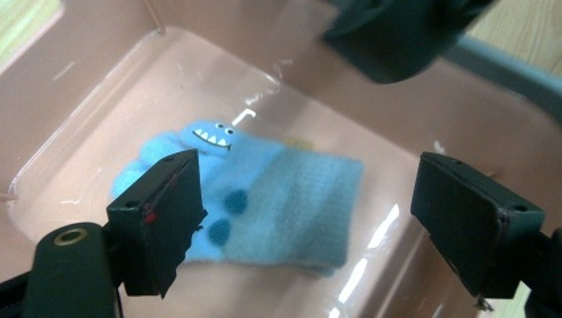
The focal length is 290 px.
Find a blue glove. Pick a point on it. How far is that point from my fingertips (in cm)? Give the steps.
Where the fingertips would meet: at (307, 175), depth ~ 11.2 cm
Blue glove: at (265, 199), depth ~ 14.5 cm
Forward = object depth - fingertip depth = 14.5 - 11.2 = 3.3 cm
Right of the fingertips ~ -1.8 cm
Down from the fingertips ~ 1.4 cm
Straight-line distance = sqrt(forward**2 + right**2 + down**2) = sqrt(3.3**2 + (-1.8)**2 + 1.4**2) = 4.0 cm
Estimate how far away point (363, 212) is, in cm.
17.1
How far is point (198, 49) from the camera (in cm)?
21.2
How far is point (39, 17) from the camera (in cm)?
23.0
